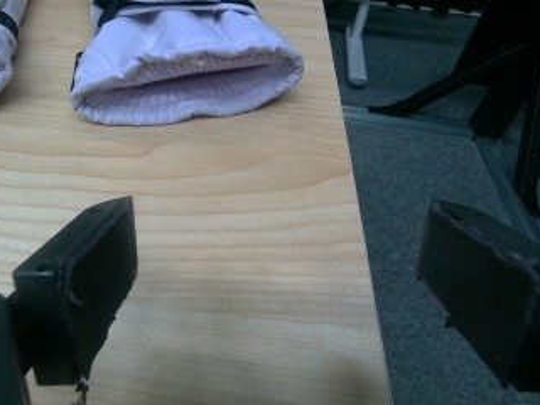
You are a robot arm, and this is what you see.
Q1. Give the depth of pixel 397,130 relative to the camera. I need it in meters. Format: JSON
A1. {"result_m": 1.289}

Q2. From the camera, how far is pixel 63,142? I need it in meters. Format: JSON
A2. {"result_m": 0.171}

Q3. What distance separates pixel 90,162 from the camera? I need it in meters. Format: JSON
A3. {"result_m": 0.164}

Q4. What's the z-distance of pixel 196,80 from the camera? I need it in meters. Format: JSON
A4. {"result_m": 0.185}

Q5. I'd like to know the distance between pixel 36,334 and pixel 397,130. I need it in meters. Format: JSON
A5. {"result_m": 1.343}

Q6. From the camera's point of view, is pixel 36,334 or pixel 161,191 farther away? Format: JSON
A6. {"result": "pixel 161,191"}

Q7. depth from camera for pixel 108,194
I need it in meters. Format: JSON
A7. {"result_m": 0.152}

Q8. what is distance between pixel 196,80 and pixel 108,194
I need it in meters. Format: JSON
A8. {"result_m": 0.075}

